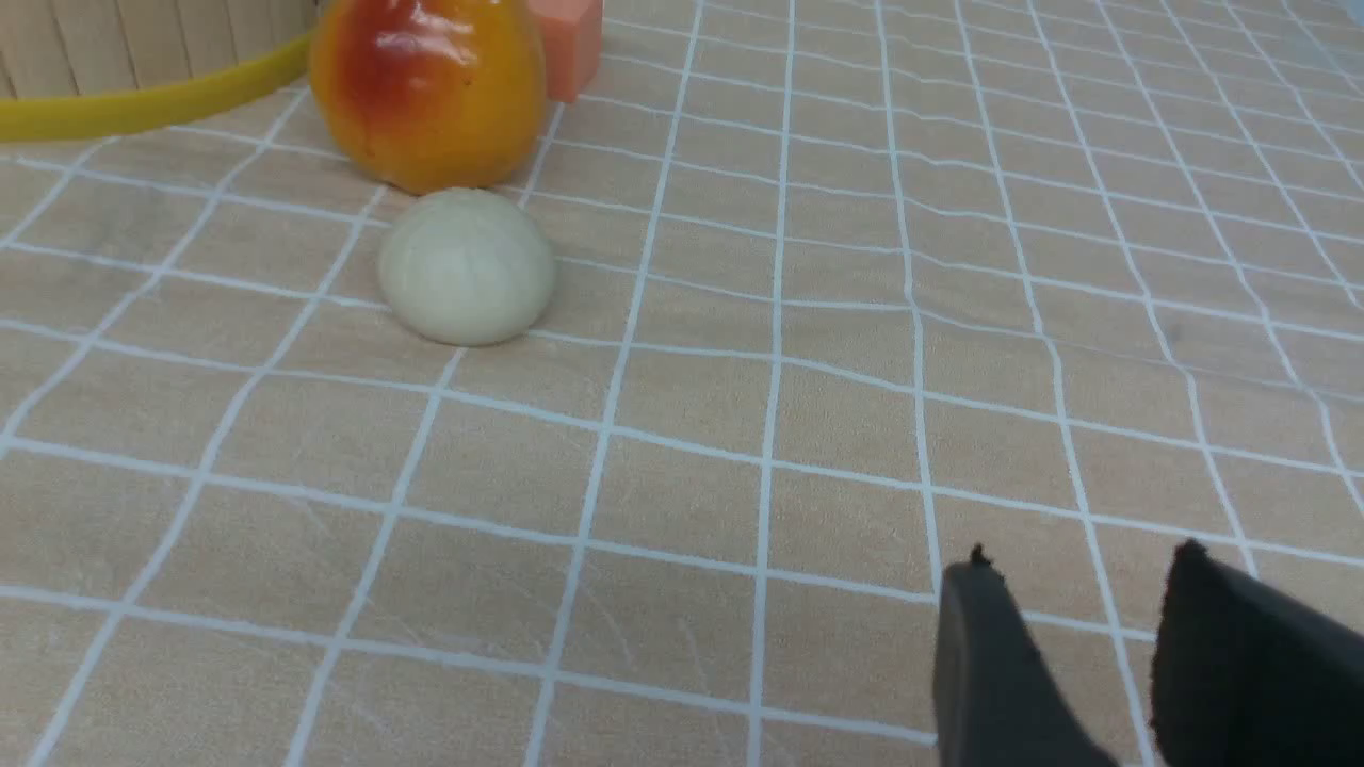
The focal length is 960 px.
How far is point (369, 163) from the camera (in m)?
0.34
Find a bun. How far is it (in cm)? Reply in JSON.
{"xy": [465, 265], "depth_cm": 27.9}
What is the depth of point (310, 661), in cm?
21.8
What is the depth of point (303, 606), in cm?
22.8
